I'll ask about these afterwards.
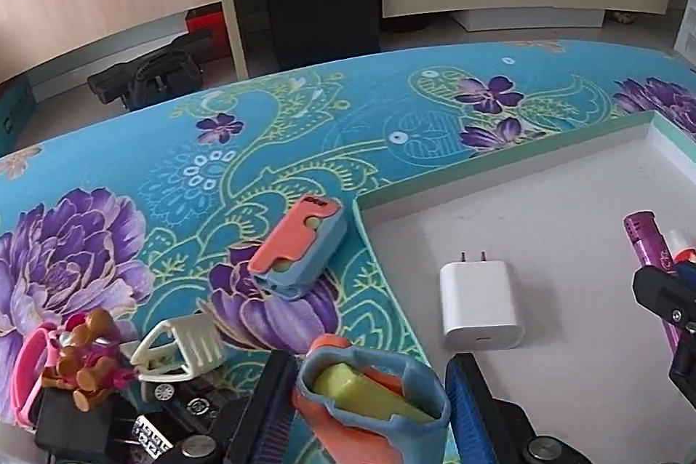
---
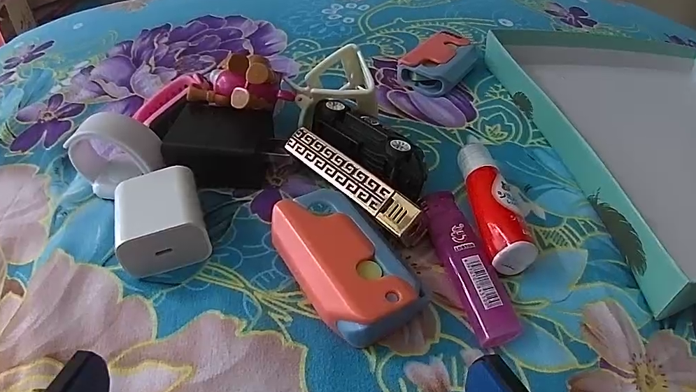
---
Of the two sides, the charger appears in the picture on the left.
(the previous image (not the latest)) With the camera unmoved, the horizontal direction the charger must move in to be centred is left.
